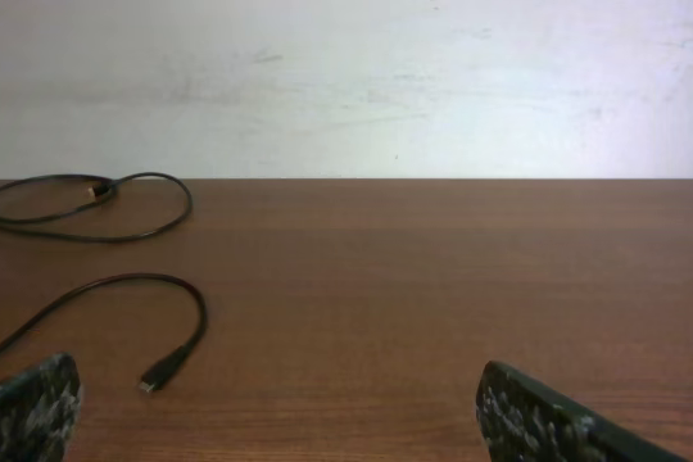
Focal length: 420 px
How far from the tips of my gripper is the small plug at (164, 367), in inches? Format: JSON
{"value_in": 9.7}
